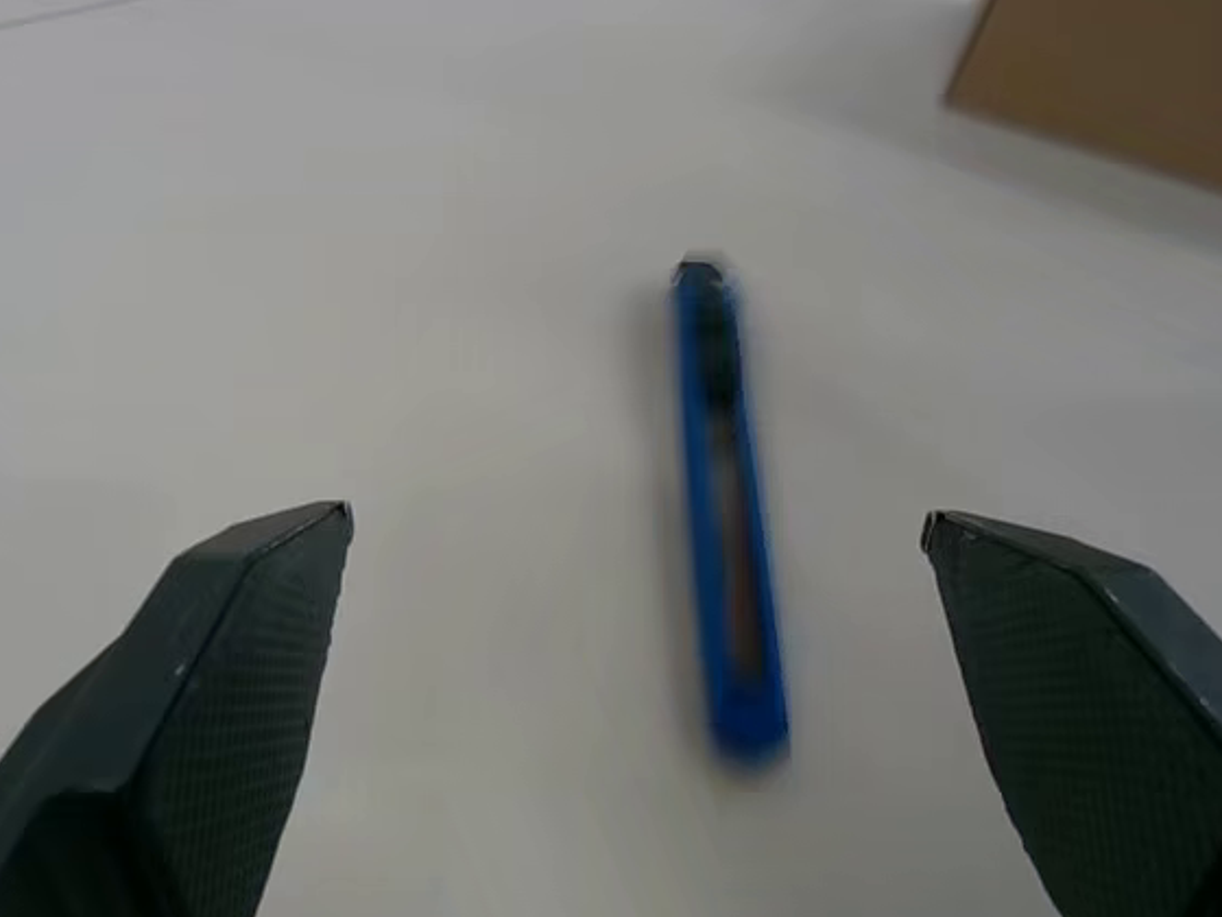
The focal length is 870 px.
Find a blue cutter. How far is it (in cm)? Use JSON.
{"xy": [740, 651], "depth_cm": 14.9}
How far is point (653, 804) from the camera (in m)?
0.132
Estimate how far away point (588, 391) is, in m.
0.186
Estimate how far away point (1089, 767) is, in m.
0.071
